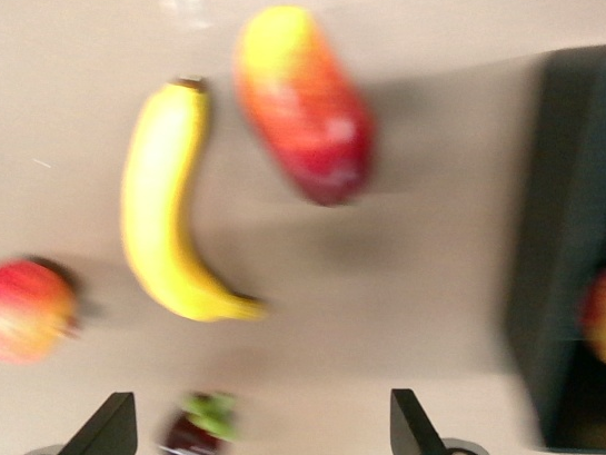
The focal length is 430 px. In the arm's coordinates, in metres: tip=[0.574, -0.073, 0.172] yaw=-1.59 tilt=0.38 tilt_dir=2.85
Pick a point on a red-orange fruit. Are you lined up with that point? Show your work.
Red-orange fruit: at (10, 310)
Spot straight below the gripper: (303, 216)
Offset right in the image ≈ -0.211 m
Offset up in the image ≈ -0.053 m
Image right, in the arm's axes = (cos(yaw), sin(yaw)) = (cos(-1.59), sin(-1.59)) = (-0.019, -1.000)
Image up, in the arm's axes = (-sin(yaw), cos(yaw)) = (1.000, -0.019)
Move = offset right × image right + offset up × image up = -0.211 × (-0.019, -1.000) + (-0.053) × (1.000, -0.019) = (-0.049, 0.212) m
Target = tip + move = (0.574, -0.073) + (-0.049, 0.212) = (0.525, 0.139) m
Length of the move = √((-0.049)² + 0.212²) = 0.218 m
Lined up (within 0.02 m)? 0.218 ≥ 0.02, so no
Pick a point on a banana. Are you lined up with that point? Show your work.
Banana: at (165, 213)
Spot straight below the gripper: (303, 216)
Offset right in the image ≈ -0.092 m
Offset up in the image ≈ 0.015 m
Image right, in the arm's axes = (cos(yaw), sin(yaw)) = (cos(-1.59), sin(-1.59)) = (-0.019, -1.000)
Image up, in the arm's axes = (-sin(yaw), cos(yaw)) = (1.000, -0.019)
Move = offset right × image right + offset up × image up = -0.092 × (-0.019, -1.000) + 0.015 × (1.000, -0.019) = (0.017, 0.092) m
Target = tip + move = (0.574, -0.073) + (0.017, 0.092) = (0.591, 0.019) m
Length of the move = √(0.017² + 0.092²) = 0.094 m
Lined up (within 0.02 m)? 0.094 ≥ 0.02, so no
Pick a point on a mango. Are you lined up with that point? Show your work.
Mango: at (303, 105)
Spot straight below the gripper: (303, 216)
Offset right in the image ≈ 0.004 m
Offset up in the image ≈ 0.089 m
Image right, in the arm's axes = (cos(yaw), sin(yaw)) = (cos(-1.59), sin(-1.59)) = (-0.019, -1.000)
Image up, in the arm's axes = (-sin(yaw), cos(yaw)) = (1.000, -0.019)
Move = offset right × image right + offset up × image up = 0.004 × (-0.019, -1.000) + 0.089 × (1.000, -0.019) = (0.089, -0.006) m
Target = tip + move = (0.574, -0.073) + (0.089, -0.006) = (0.663, -0.079) m
Length of the move = √(0.089² + (-0.006)²) = 0.089 m
Lined up (within 0.02 m)? 0.089 ≥ 0.02, so no
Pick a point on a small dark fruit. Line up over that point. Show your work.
Small dark fruit: at (195, 433)
Spot straight below the gripper: (303, 216)
Offset right in the image ≈ -0.095 m
Offset up in the image ≈ -0.193 m
Image right, in the arm's axes = (cos(yaw), sin(yaw)) = (cos(-1.59), sin(-1.59)) = (-0.019, -1.000)
Image up, in the arm's axes = (-sin(yaw), cos(yaw)) = (1.000, -0.019)
Move = offset right × image right + offset up × image up = -0.095 × (-0.019, -1.000) + (-0.193) × (1.000, -0.019) = (-0.191, 0.099) m
Target = tip + move = (0.574, -0.073) + (-0.191, 0.099) = (0.383, 0.026) m
Length of the move = √((-0.191)² + 0.099²) = 0.215 m
Lined up already (within 0.02 m)? 0.215 ≥ 0.02, so no
